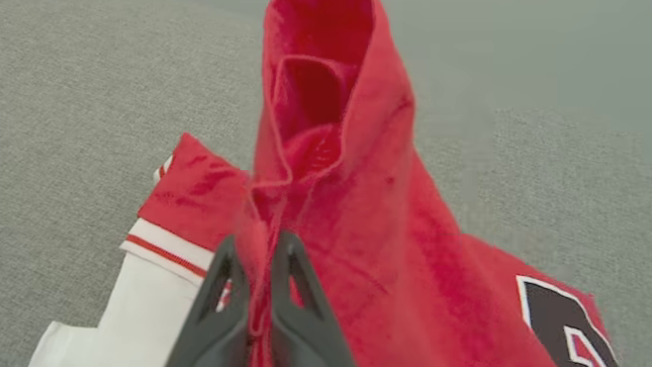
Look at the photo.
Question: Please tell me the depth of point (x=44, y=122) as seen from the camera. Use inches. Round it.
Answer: It's 11 inches away.

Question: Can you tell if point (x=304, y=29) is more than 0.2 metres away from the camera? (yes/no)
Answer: No.

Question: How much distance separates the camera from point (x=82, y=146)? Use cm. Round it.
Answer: I'd say 27 centimetres.

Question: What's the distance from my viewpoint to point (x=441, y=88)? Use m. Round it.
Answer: I'd estimate 0.38 metres.

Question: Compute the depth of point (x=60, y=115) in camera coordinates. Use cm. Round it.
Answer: That's 29 centimetres.

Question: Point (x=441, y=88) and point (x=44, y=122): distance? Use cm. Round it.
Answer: That's roughly 28 centimetres.

